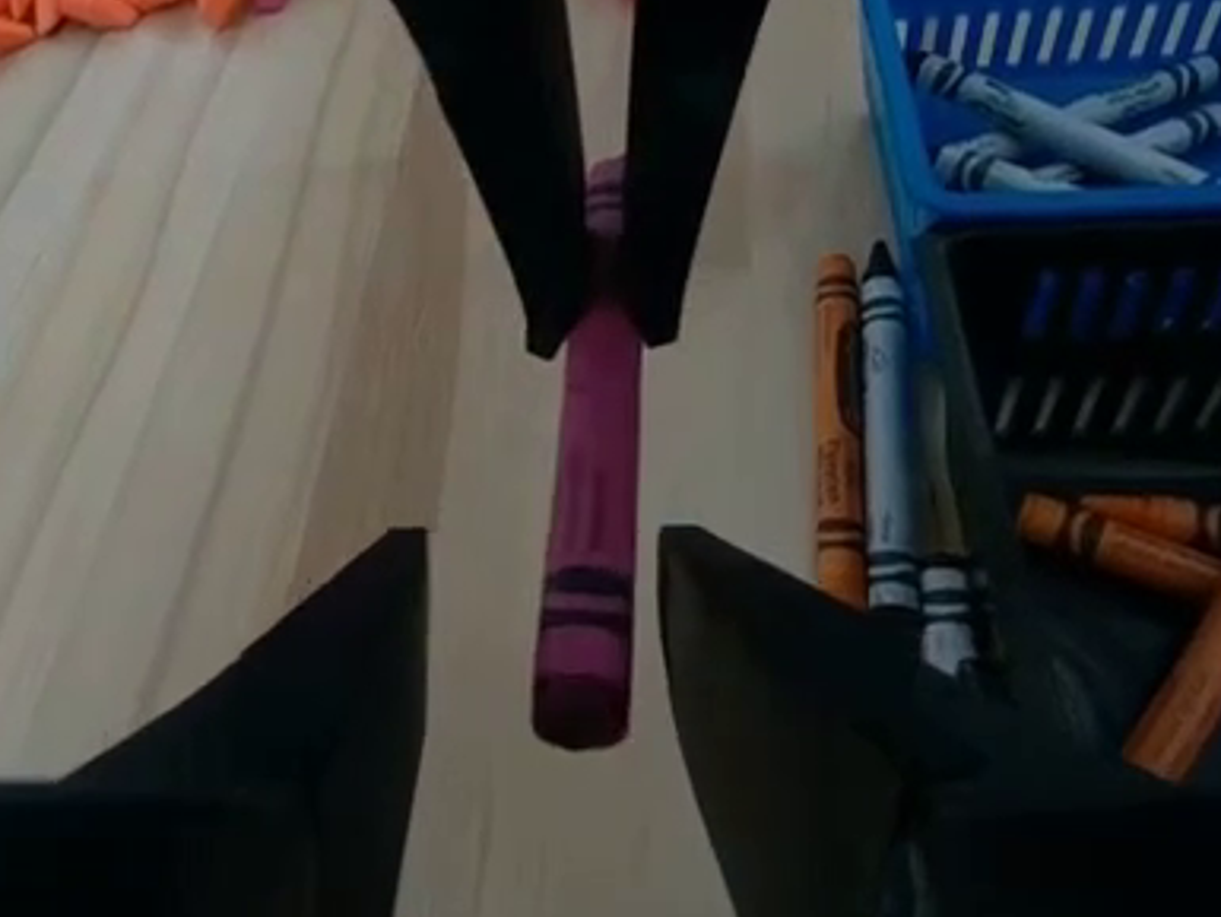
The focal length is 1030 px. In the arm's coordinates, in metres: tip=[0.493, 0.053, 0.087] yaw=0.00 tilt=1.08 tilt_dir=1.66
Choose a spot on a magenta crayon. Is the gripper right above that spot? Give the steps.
Magenta crayon: at (581, 553)
Going straight down, the gripper lands at: (565, 582)
Error right in the picture: about 0.003 m
Error up in the picture: about -0.008 m, ignoring height (the point only appears above the landing spot because of the viewpoint)
Picture right, in the arm's axes = (cos(yaw), sin(yaw)) = (cos(0.00), sin(0.00)) = (1.000, 0.000)
Picture up, in the arm's axes = (-sin(yaw), cos(yaw)) = (0.000, 1.000)
Move = error right * picture right + error up * picture up = 0.003 * (1.000, 0.000) + (-0.008) * (0.000, 1.000) = (0.003, -0.008) m
Target = tip + move = (0.493, 0.053) + (0.003, -0.008) = (0.496, 0.045) m
Distance to move = sqrt(0.003^2 + (-0.008)^2) = 0.009 m
Lined up (within 0.02 m)? 0.009 < 0.02, so yes
